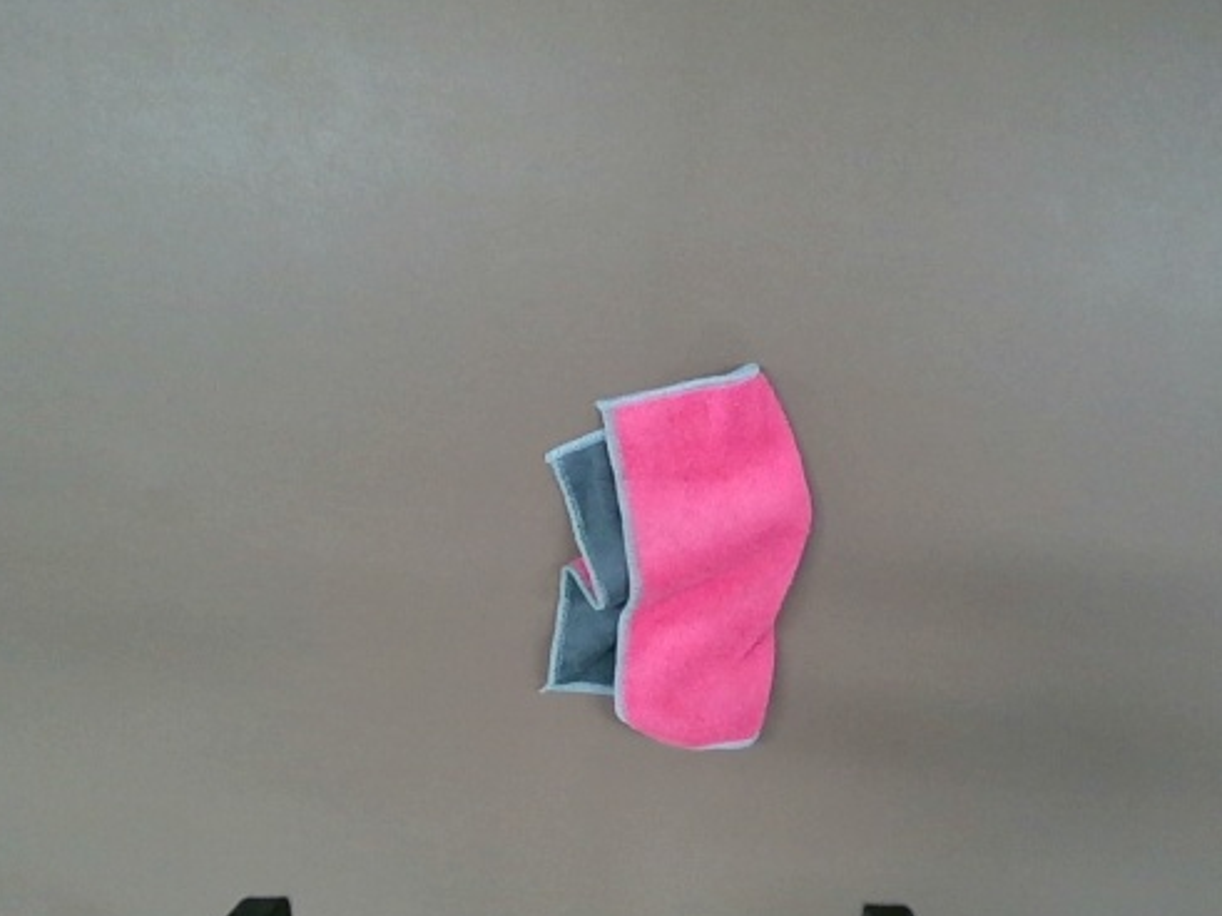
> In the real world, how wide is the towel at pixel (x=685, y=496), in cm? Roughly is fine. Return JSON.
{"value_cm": 13}
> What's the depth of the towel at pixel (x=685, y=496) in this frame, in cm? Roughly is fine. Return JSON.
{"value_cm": 55}
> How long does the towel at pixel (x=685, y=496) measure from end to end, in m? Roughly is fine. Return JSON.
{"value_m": 0.21}
